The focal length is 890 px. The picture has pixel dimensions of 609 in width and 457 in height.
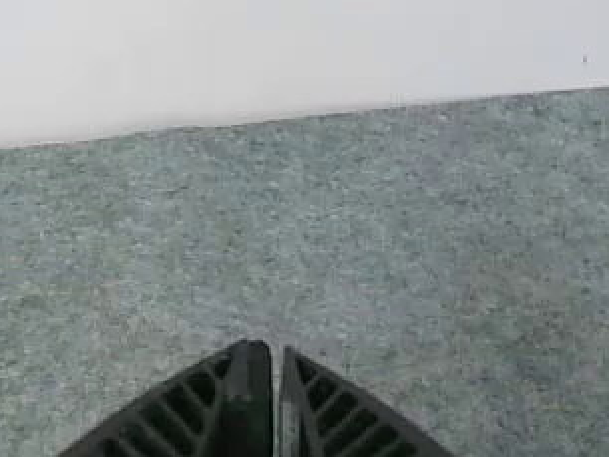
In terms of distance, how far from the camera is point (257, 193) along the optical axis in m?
0.458

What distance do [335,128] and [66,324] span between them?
0.175 meters

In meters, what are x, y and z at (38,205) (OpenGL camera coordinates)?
(-0.131, 0.011, -0.447)

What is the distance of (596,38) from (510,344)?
0.182 meters

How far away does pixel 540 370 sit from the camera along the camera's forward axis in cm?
41.4

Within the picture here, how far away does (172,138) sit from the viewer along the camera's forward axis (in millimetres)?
475

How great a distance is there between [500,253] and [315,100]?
0.130 meters

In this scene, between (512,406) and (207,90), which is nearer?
(512,406)

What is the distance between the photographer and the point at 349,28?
449mm

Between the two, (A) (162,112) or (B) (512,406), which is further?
(A) (162,112)

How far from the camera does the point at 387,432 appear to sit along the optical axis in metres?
0.111

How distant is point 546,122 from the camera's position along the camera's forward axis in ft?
1.638

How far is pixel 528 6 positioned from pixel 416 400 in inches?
8.25

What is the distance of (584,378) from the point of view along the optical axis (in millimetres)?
413

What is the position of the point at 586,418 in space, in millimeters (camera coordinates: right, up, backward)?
(127, -86, -402)

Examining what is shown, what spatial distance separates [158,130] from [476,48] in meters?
0.175

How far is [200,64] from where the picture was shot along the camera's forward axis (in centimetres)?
45.2

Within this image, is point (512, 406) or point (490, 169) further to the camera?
point (490, 169)

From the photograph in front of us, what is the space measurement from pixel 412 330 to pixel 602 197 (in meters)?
0.134

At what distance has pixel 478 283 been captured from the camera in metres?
0.437

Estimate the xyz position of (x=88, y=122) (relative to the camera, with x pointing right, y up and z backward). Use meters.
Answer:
(-0.112, 0.055, -0.470)
